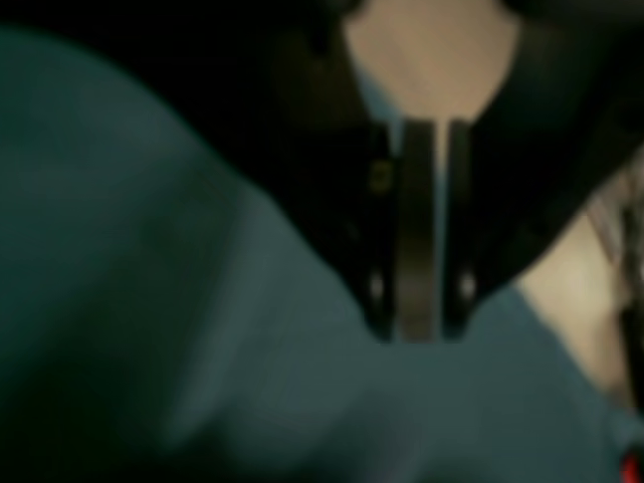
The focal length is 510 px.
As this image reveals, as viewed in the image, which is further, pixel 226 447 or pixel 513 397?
pixel 513 397

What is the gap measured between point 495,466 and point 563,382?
171mm

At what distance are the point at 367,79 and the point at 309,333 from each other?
0.510 feet

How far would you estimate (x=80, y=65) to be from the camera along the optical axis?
172mm

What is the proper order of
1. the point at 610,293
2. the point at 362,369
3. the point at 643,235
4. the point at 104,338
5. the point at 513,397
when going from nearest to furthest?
1. the point at 104,338
2. the point at 362,369
3. the point at 513,397
4. the point at 610,293
5. the point at 643,235

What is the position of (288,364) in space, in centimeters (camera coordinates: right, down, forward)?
(-1.3, 4.5, 18.8)

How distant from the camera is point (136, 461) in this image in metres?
0.145

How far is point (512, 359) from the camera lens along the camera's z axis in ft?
1.105

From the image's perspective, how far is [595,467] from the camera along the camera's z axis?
40.8 cm

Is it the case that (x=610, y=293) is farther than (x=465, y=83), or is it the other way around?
(x=610, y=293)

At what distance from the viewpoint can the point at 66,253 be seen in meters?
0.150

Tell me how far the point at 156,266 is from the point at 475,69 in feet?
1.256

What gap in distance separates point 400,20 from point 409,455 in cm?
28.3

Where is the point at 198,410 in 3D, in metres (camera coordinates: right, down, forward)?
(-0.035, 0.050, 0.161)

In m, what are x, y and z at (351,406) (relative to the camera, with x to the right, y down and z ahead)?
(0.011, 0.067, 0.205)

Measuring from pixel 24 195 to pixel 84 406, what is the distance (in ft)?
0.176

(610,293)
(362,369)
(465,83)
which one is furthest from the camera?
(610,293)

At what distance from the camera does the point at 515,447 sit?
0.995 ft

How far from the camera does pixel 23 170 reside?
151 millimetres

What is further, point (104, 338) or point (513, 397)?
point (513, 397)

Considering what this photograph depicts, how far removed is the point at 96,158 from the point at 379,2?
0.779 feet

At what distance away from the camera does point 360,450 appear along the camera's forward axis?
0.656ft

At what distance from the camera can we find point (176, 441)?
15.4 centimetres
